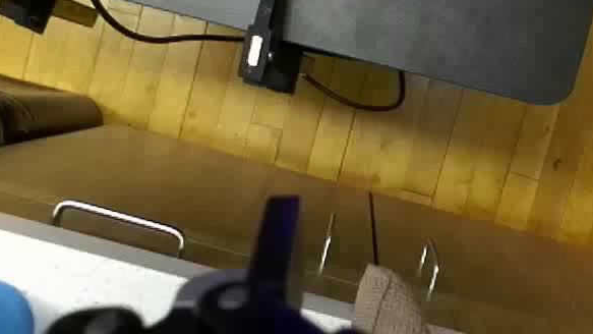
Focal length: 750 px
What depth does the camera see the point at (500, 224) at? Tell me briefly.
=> The point at (500, 224) lies at roughly 129.1 centimetres from the camera.
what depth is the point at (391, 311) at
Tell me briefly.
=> The distance from the camera to the point at (391, 311) is 45.0 centimetres.
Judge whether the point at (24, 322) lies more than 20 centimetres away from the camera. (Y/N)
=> Y
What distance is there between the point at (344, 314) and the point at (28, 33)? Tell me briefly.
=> Taking depth into account, the point at (344, 314) and the point at (28, 33) are 100.0 centimetres apart.
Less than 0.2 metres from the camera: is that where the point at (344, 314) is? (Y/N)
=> N
